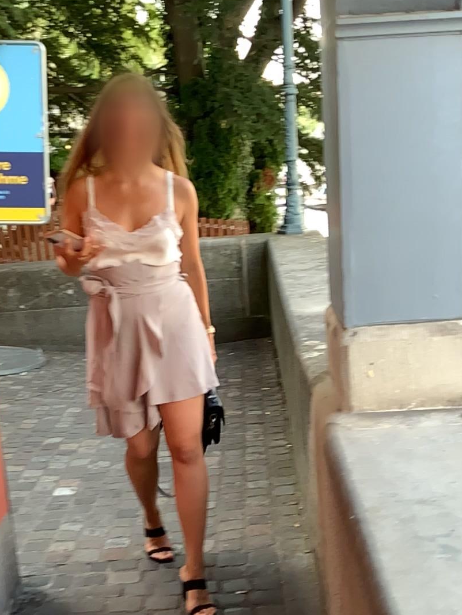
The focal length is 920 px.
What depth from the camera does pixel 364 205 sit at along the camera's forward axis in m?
2.33

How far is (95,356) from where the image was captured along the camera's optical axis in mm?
2828

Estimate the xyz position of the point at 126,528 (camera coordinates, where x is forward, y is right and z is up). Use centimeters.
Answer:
(348, -40, -85)

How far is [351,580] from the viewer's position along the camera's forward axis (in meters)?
1.68

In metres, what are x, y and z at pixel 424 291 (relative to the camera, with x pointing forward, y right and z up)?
(2.37, 0.49, 0.04)

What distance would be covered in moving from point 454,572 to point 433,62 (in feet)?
4.15

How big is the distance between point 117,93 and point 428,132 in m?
0.88

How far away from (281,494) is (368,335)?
156 centimetres

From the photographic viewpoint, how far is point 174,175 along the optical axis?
285 cm

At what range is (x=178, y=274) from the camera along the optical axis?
2830 mm

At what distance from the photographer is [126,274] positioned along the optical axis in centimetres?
275

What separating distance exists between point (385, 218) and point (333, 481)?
27.1 inches

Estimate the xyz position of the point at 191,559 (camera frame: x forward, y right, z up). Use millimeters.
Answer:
(2706, -117, -753)

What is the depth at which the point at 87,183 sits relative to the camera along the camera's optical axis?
2750 millimetres

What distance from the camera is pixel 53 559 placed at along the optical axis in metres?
3.22

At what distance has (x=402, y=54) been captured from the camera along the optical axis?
225 cm
